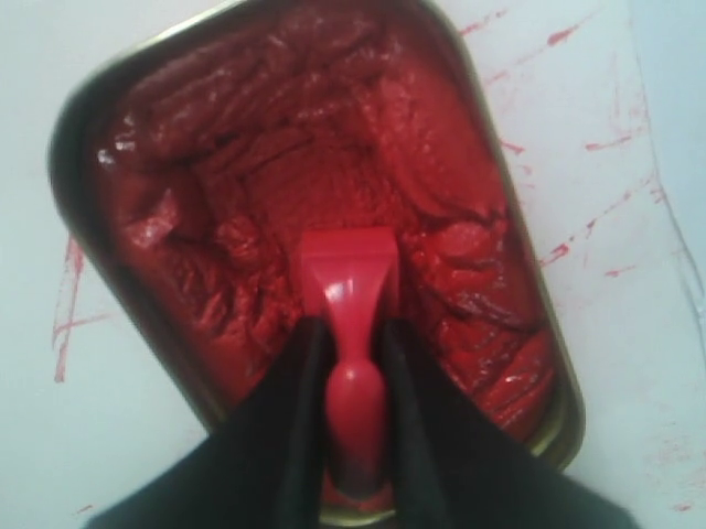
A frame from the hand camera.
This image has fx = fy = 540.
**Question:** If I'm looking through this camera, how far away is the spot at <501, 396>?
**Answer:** 134 mm from the camera.

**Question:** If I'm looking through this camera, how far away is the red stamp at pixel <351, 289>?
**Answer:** 108 mm from the camera.

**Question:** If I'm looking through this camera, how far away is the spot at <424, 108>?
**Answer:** 117 mm from the camera.

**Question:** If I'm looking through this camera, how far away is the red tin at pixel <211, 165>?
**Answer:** 119 mm from the camera.

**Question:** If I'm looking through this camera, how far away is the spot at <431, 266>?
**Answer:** 127 mm from the camera.

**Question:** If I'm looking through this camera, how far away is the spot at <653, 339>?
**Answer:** 147 mm from the camera.

